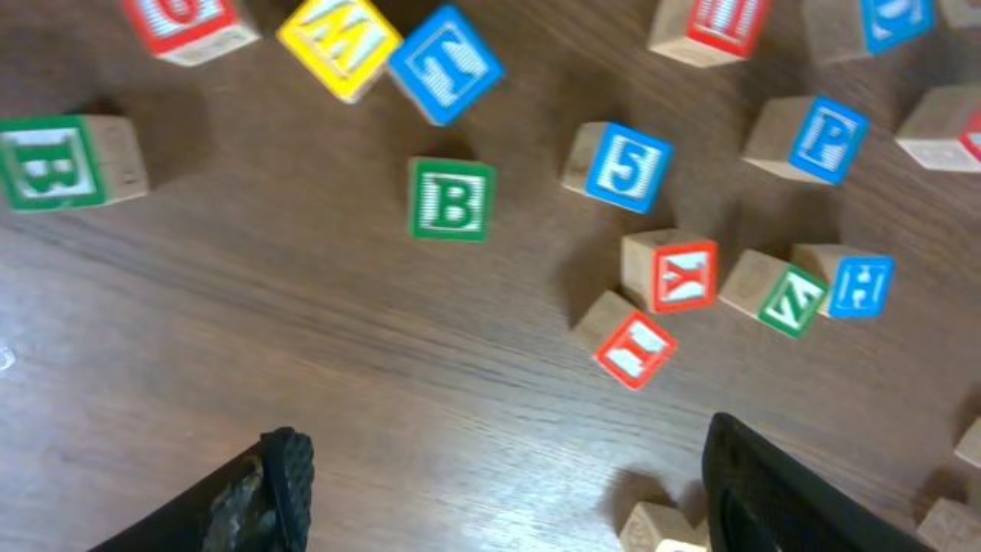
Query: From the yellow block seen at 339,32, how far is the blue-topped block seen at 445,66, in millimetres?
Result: approx 38 mm
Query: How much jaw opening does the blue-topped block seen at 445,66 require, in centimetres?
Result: My estimate is 3.3 cm.
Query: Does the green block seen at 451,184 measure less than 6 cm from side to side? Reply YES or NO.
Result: YES.
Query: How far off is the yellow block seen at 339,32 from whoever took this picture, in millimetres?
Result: Its depth is about 170 mm.
